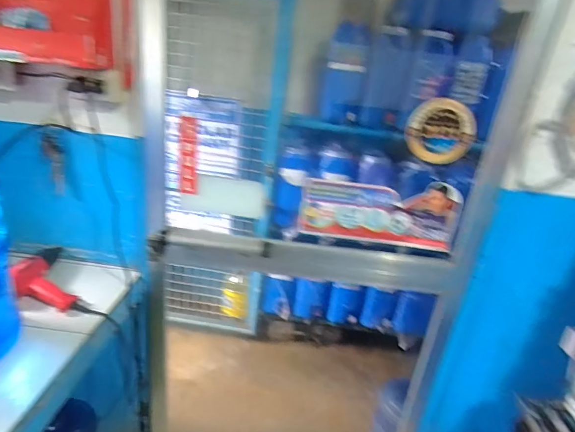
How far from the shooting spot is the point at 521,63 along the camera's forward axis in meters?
0.853

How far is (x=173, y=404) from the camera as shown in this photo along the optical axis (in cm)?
173.3

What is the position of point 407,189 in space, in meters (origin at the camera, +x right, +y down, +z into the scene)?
(0.574, -0.123, 1.841)

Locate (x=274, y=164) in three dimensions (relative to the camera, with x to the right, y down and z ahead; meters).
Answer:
(-0.061, -0.242, 1.834)

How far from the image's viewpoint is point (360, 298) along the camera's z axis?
205.2cm

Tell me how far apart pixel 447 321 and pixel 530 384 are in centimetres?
26.8

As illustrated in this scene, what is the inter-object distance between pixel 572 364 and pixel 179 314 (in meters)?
1.714

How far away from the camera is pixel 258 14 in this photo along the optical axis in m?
1.785

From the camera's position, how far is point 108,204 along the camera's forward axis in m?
0.937

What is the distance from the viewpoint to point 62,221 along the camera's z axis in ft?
3.758

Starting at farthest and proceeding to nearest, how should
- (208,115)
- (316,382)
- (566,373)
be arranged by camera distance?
1. (316,382)
2. (208,115)
3. (566,373)

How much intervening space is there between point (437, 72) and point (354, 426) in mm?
1690

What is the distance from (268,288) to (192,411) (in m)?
0.693

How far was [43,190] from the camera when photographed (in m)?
1.110

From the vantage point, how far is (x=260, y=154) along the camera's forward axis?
1839 mm

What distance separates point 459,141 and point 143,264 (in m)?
0.904

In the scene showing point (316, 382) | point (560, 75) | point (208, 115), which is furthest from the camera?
point (316, 382)

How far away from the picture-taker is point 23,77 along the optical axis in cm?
93.5

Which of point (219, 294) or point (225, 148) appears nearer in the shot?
point (225, 148)

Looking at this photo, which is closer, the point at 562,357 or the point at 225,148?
the point at 562,357

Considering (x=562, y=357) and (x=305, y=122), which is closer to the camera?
(x=562, y=357)

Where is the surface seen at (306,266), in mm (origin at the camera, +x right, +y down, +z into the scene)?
(55, 148, 1113)

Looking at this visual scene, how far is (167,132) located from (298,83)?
1215mm
